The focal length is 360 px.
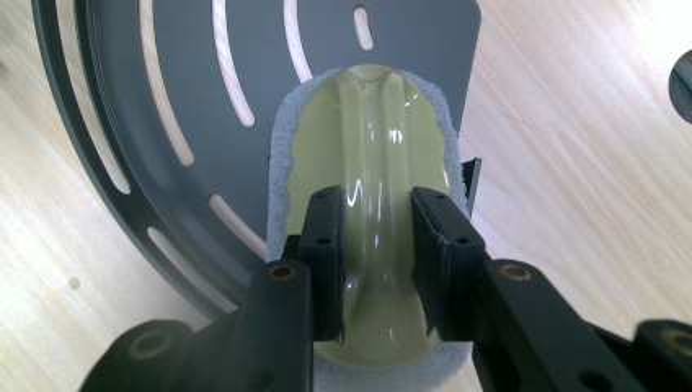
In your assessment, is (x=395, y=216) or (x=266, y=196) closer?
(x=395, y=216)

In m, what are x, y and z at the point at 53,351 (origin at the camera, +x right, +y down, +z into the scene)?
(-0.163, 0.087, 0.196)

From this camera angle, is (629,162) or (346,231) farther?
(629,162)

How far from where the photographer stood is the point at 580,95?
213mm

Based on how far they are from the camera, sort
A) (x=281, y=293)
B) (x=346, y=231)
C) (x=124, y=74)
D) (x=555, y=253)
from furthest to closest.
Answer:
(x=555, y=253) → (x=124, y=74) → (x=346, y=231) → (x=281, y=293)

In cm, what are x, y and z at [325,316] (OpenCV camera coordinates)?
(-0.4, 2.7, 8.0)

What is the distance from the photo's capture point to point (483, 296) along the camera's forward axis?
72 millimetres

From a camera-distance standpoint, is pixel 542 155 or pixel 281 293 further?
pixel 542 155

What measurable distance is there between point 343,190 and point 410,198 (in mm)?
19

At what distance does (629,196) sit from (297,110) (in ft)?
0.708

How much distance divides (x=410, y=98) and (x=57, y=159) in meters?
0.198

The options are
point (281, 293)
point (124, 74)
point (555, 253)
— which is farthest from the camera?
point (555, 253)

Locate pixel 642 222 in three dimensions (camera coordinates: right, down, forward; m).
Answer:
(0.184, 0.017, 0.218)

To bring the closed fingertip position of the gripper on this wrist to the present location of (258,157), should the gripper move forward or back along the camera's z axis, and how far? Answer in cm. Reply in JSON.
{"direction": "forward", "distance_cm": 8.9}

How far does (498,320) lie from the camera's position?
0.064 metres

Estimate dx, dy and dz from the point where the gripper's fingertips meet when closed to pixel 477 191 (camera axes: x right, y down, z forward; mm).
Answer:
(70, -9, 98)

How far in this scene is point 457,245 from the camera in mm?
74

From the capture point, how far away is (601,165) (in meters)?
0.215

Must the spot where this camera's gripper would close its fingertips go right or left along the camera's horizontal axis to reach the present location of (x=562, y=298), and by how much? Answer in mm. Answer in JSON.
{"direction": "right", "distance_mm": 30}

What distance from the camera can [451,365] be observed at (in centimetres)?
10.8

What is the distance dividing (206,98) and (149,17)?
0.177 feet

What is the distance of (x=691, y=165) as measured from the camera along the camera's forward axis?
8.62 inches

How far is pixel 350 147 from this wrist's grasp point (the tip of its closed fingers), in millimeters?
24

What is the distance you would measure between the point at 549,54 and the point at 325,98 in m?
0.170

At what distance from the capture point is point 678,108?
21.8 cm

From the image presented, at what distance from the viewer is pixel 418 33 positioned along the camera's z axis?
8.17 inches

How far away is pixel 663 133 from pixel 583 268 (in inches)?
3.83
